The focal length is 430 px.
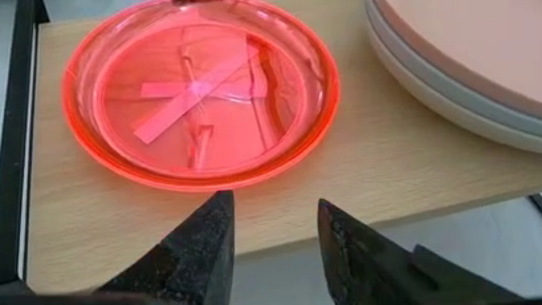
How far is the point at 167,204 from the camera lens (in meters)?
0.213

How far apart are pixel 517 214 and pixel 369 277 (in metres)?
0.375

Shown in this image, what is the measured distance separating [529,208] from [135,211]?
35.0 cm

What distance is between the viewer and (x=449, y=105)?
22.5cm

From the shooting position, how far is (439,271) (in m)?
0.069

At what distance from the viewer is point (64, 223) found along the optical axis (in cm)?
20.2

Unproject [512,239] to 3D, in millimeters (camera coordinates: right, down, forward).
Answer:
(200, 72, 381)

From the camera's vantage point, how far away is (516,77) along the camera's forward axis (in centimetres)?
27.4

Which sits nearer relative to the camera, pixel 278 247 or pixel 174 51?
pixel 278 247

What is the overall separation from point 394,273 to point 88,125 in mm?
193

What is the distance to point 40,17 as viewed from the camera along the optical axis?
0.273m

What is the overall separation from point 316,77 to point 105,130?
0.403ft

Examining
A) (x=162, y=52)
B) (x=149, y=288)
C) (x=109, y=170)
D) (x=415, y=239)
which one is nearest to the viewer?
(x=149, y=288)

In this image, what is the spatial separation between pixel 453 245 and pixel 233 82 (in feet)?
0.781

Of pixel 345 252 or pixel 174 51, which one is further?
pixel 174 51

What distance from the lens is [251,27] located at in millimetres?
284

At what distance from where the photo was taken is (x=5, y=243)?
15.5cm

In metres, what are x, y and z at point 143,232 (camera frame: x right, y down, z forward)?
(-0.062, 0.039, 0.204)

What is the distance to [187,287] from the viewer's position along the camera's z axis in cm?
6.1

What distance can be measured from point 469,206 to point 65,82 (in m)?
0.226

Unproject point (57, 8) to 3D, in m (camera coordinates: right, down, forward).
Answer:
(-0.274, -0.184, 0.515)

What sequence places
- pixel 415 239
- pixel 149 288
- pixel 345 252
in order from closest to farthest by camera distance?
1. pixel 149 288
2. pixel 345 252
3. pixel 415 239
